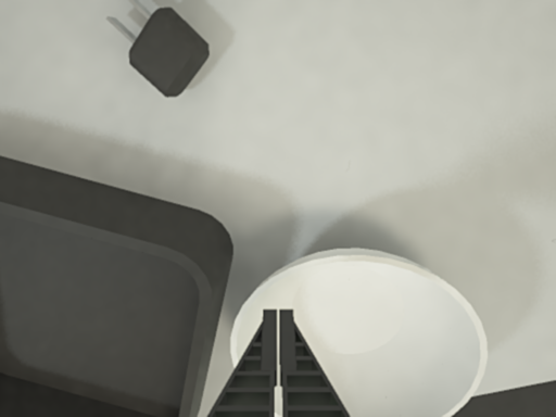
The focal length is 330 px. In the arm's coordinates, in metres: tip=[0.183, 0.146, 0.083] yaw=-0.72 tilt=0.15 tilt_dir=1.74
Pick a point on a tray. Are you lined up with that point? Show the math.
Tray: at (104, 298)
Where the gripper would land: (285, 272)
Error right in the picture ≈ -0.123 m
Error up in the picture ≈ -0.046 m
Picture right, in the arm's axes = (cos(yaw), sin(yaw)) = (cos(-0.72), sin(-0.72)) = (0.752, -0.659)
Picture up, in the arm's axes = (-sin(yaw), cos(yaw)) = (0.659, 0.752)
Move = error right × picture right + error up × picture up = -0.123 × (0.752, -0.659) + (-0.046) × (0.659, 0.752) = (-0.123, 0.046) m
New position = tip + move = (0.183, 0.146) + (-0.123, 0.046) = (0.060, 0.192) m
Length of the move = √((-0.123)² + 0.046²) = 0.131 m
Lined up (within 0.02 m)? 0.131 ≥ 0.02, so no
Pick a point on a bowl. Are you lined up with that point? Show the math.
Bowl: at (376, 331)
Where the gripper would land: (285, 272)
Error right in the picture ≈ 0.055 m
Error up in the picture ≈ -0.055 m
Picture right, in the arm's axes = (cos(yaw), sin(yaw)) = (cos(-0.72), sin(-0.72)) = (0.752, -0.659)
Picture up, in the arm's axes = (-sin(yaw), cos(yaw)) = (0.659, 0.752)
Move = error right × picture right + error up × picture up = 0.055 × (0.752, -0.659) + (-0.055) × (0.659, 0.752) = (0.005, -0.078) m
New position = tip + move = (0.183, 0.146) + (0.005, -0.078) = (0.188, 0.068) m
Length of the move = √(0.005² + (-0.078)²) = 0.078 m
Lined up (within 0.02 m)? 0.078 ≥ 0.02, so no
